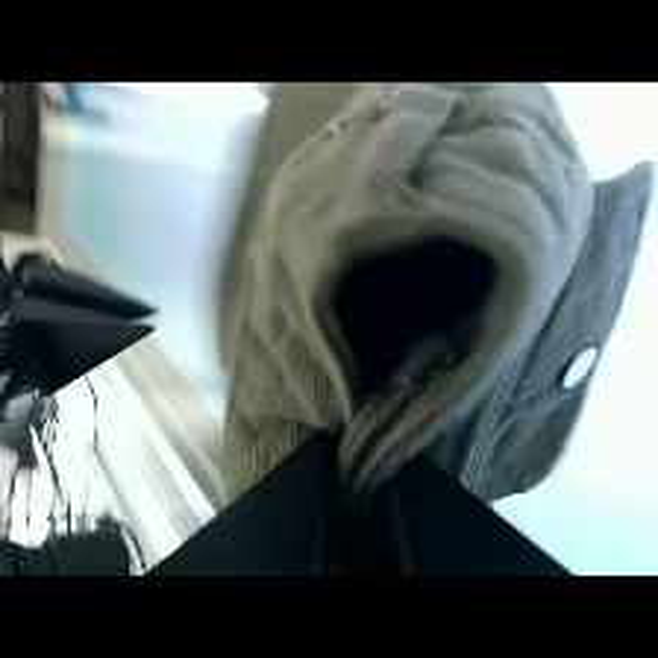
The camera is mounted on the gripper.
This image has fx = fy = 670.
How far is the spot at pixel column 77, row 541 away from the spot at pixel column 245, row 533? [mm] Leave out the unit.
708

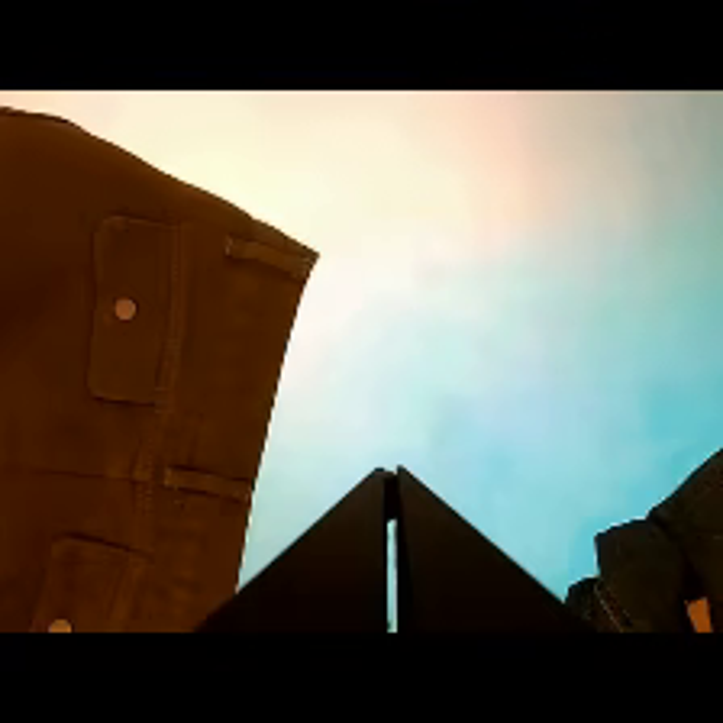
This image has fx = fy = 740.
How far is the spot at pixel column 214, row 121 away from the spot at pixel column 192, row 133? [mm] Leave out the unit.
18

